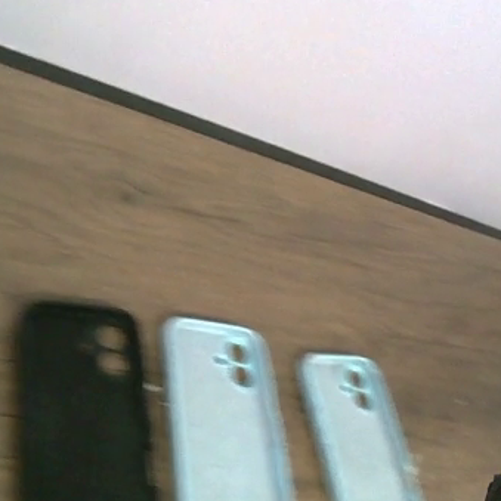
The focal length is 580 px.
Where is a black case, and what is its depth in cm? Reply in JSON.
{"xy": [80, 439], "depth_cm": 31.4}
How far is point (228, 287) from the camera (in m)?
0.434
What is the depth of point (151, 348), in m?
0.371
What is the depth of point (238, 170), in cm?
50.7
